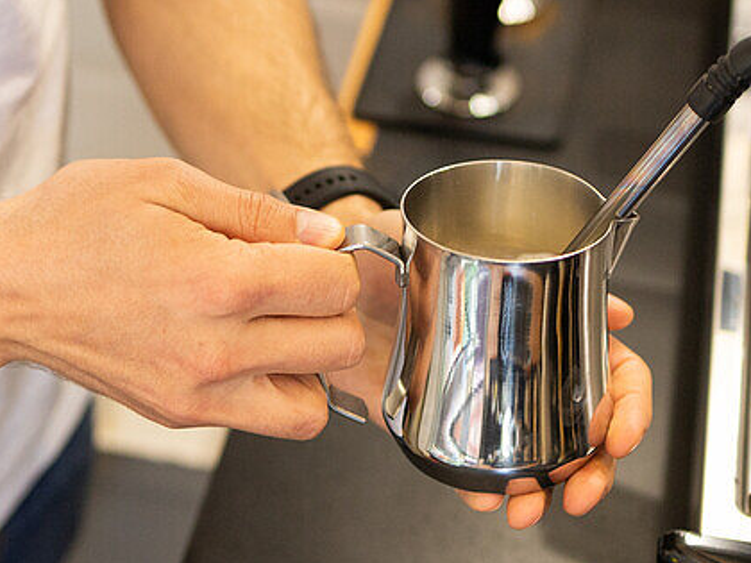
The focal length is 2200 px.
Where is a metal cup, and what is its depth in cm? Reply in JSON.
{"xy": [494, 322], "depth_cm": 74.8}
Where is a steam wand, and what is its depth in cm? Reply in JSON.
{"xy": [735, 84], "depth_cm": 70.6}
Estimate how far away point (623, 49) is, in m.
1.285
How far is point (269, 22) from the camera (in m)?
1.010
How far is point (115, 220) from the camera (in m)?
0.767
